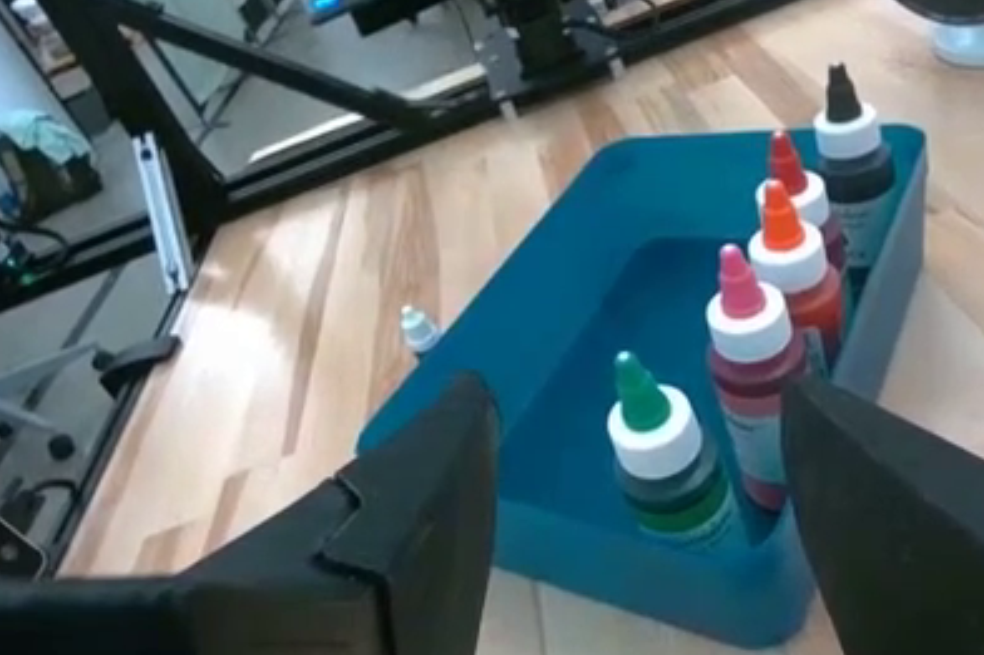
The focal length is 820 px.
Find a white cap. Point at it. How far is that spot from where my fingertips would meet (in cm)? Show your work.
Where the fingertips would meet: at (642, 403), depth ≈ 10.9 cm
White cap: at (656, 450), depth ≈ 24.9 cm
Ahead = object depth - fingertip depth = 24.9 - 10.9 = 14.0 cm
Right of the fingertips ≈ 1.8 cm
Down from the fingertips ≈ 3.8 cm
Total distance = √(ahead² + right² + down²) = √(14.0² + 1.8² + 3.8²) = 14.6 cm
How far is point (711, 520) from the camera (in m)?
0.27
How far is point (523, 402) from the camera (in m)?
0.43
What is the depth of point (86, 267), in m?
0.81
